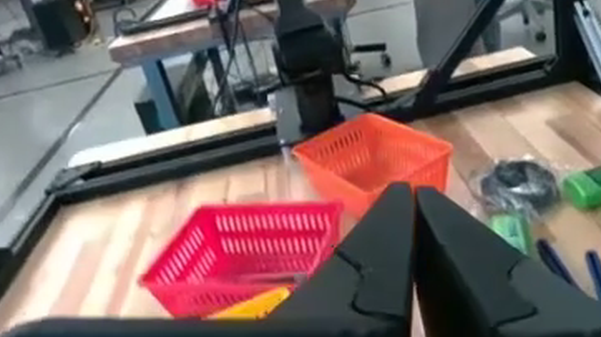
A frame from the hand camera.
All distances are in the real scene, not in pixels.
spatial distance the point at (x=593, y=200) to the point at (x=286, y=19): 404mm
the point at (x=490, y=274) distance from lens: 67mm
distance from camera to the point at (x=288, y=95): 794mm
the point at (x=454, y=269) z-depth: 72mm
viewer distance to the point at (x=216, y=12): 1719mm
